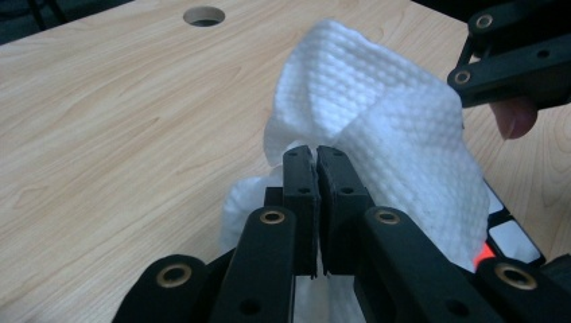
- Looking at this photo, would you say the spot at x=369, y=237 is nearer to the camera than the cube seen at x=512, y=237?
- yep
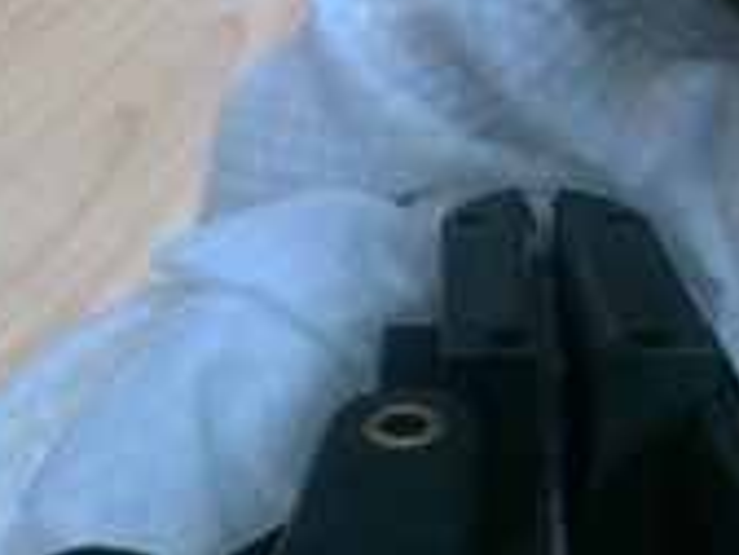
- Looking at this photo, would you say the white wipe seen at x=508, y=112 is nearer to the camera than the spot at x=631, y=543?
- nope
